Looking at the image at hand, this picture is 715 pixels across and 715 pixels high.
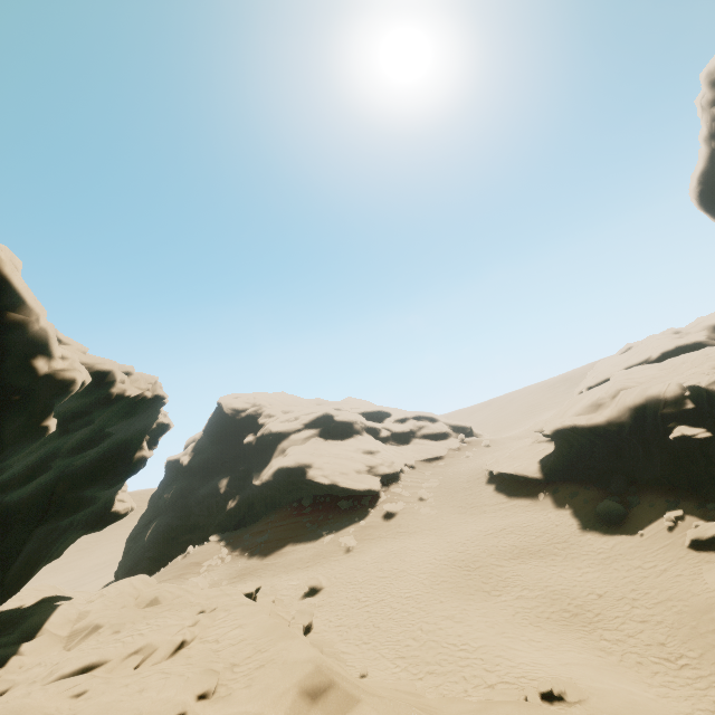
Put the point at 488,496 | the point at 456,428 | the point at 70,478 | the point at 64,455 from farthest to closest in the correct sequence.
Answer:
the point at 456,428 > the point at 488,496 > the point at 70,478 > the point at 64,455

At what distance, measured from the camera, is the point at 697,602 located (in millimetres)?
14383

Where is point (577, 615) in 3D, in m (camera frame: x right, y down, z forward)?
(10.01, 11.74, 16.30)

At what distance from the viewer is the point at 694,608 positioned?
561 inches

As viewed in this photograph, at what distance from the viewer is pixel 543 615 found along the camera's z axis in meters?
16.7

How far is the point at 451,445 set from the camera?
52.0 m

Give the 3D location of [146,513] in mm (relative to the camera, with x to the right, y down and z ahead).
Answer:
(-32398, 23977, 55000)

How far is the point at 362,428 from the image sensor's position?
4988 cm

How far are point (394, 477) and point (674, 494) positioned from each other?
86.2ft

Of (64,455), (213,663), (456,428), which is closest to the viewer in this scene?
(213,663)

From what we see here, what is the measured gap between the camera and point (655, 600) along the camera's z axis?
15.5m

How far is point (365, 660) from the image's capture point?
616 inches

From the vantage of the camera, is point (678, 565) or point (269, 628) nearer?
point (269, 628)

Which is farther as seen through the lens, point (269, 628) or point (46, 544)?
point (46, 544)

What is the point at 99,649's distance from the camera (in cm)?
1018

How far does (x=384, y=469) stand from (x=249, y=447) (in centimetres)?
2159

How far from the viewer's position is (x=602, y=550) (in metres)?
20.1

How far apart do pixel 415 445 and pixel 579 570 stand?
32.6m

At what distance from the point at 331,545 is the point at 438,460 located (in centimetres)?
2120

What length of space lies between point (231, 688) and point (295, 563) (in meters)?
25.8

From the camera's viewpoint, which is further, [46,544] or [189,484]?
[189,484]

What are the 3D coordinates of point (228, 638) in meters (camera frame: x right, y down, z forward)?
(-3.50, 7.63, 9.70)

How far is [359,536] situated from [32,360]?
3010 centimetres
